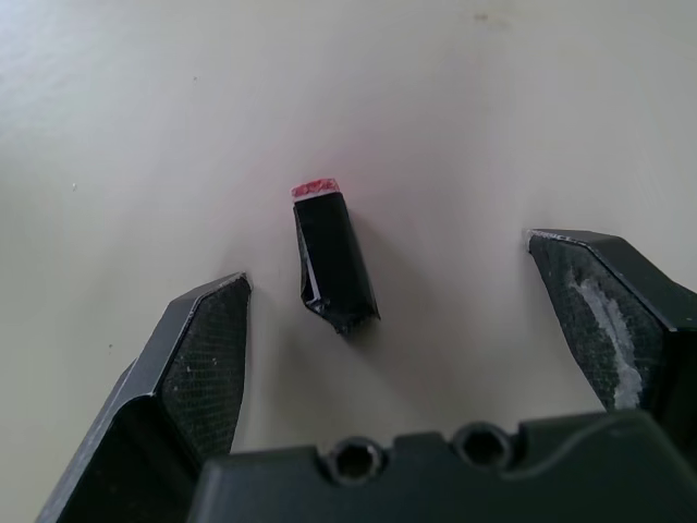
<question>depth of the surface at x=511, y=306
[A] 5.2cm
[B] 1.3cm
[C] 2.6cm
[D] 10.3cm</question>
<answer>[D] 10.3cm</answer>
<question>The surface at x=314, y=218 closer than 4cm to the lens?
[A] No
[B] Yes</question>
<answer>[A] No</answer>
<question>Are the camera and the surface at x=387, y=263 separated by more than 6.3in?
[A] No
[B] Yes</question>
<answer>[A] No</answer>
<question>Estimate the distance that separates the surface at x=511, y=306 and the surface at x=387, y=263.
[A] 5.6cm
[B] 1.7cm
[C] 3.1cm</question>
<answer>[C] 3.1cm</answer>
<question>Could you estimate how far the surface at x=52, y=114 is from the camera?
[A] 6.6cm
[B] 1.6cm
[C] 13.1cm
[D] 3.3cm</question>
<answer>[C] 13.1cm</answer>
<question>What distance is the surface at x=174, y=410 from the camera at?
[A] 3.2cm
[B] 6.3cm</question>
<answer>[B] 6.3cm</answer>
